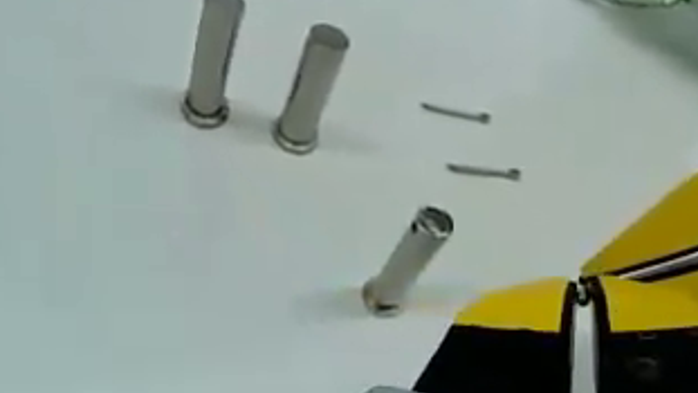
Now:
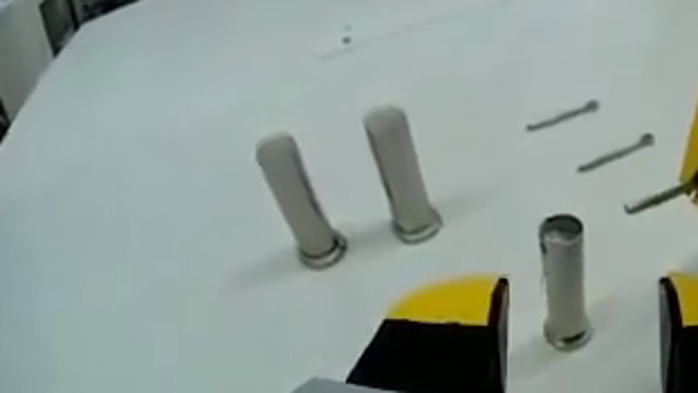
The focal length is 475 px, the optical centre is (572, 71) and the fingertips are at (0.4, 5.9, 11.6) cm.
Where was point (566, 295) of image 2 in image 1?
[407, 272]
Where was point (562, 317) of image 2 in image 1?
[388, 286]
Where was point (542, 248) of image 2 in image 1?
[412, 226]
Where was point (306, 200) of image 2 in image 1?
[221, 62]
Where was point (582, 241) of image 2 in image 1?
[444, 238]
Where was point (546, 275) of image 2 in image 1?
[398, 247]
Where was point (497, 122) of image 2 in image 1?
[401, 83]
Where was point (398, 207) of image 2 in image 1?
[290, 111]
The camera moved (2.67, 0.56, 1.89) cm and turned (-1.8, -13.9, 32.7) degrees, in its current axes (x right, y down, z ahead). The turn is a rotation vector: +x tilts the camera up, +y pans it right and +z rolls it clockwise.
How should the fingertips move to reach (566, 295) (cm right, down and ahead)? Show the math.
Match in image 1: (407, 272)
Lens distortion: noticeable, but triangulation still works here
Without the rotation = (407, 272) rotated by (1.8, 13.9, -32.7) degrees = (647, 274)
Shift in x = 647 - 566 = 81 px
Pixels from centre = 647 - 572 = 75 px
Depth = (focal length · move right - pixels from centre · move ahead) / shift = (475 · 2.67 - 75 · 1.89) / 81 = (1268.25 - 141.75) / 81 = 1126.5 / 81 = 13.9 cm
Right of the camera ≈ -0.2 cm
Down from the camera ≈ 7.0 cm
From the fingertips = (right, down, depth) - fingertips = (-0.2, 7.0, 13.9) - (0.4, 5.9, 11.6) = (-0.6, 1.1, 2.3) cm
If I closed now, would that point be between the fingertips? no
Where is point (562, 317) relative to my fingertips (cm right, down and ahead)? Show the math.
Match in image 1: (388, 286)
Lens distortion: noticeable, but triangulation still works here
Without the rotation = (388, 286) rotated by (1.8, 13.9, -32.7) degrees = (639, 294)
Shift in x = 639 - 562 = 77 px
Pixels from centre = 639 - 572 = 67 px
Depth = (focal length · move right - pixels from centre · move ahead) / shift = (475 · 2.67 - 67 · 1.89) / 77 = (1268.25 - 126.63) / 77 = 1141.62 / 77 = 14.8 cm
Right of the camera ≈ -0.4 cm
Down from the camera ≈ 8.5 cm
From the fingertips = (right, down, depth) - fingertips = (-0.4, 8.5, 14.8) - (0.4, 5.9, 11.6) = (-0.8, 2.6, 3.2) cm
If I closed now, would that point be between the fingertips? no
